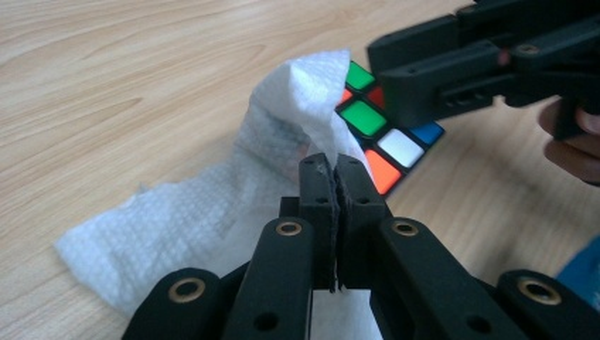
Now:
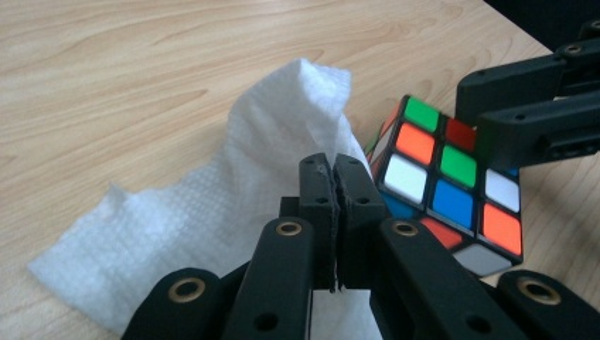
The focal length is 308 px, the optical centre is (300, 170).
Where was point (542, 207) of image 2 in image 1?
[493, 176]
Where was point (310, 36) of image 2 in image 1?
[251, 31]
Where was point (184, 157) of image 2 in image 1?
[118, 167]
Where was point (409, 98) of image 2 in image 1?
moved
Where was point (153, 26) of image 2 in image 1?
[84, 39]
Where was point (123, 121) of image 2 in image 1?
[53, 137]
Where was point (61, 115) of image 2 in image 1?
out of view
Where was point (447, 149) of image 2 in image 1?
moved
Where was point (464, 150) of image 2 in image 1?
moved
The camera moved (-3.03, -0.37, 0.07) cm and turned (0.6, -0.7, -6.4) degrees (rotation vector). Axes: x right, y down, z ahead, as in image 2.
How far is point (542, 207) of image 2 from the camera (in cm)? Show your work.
Same point in image 1: (493, 176)
Lens distortion: small
With the camera's turn undone = (493, 176) rotated by (-0.6, 0.7, 6.4) degrees = (496, 201)
Shift in x = 496 - 542 = -46 px
Pixels from centre = 496 - 300 = 196 px
Depth = (focal length · move right - pixels from centre · move ahead) / shift = (308 · (-3.03) - 196 · 0.07) / (-46) = (-933.24 - 13.72) / (-46) = -946.96 / (-46) = 20.6 cm
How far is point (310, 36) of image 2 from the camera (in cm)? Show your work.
Same point in image 1: (251, 31)
Lens distortion: small
With the camera's turn undone = (251, 31) rotated by (-0.6, 0.7, 6.4) degrees = (271, 31)
Shift in x = 271 - 310 = -39 px
Pixels from centre = 271 - 300 = -29 px
Depth = (focal length · move right - pixels from centre · move ahead) / shift = (308 · (-3.03) - (-29) · 0.07) / (-39) = (-933.24 - (-2.03)) / (-39) = -931.21 / (-39) = 23.9 cm
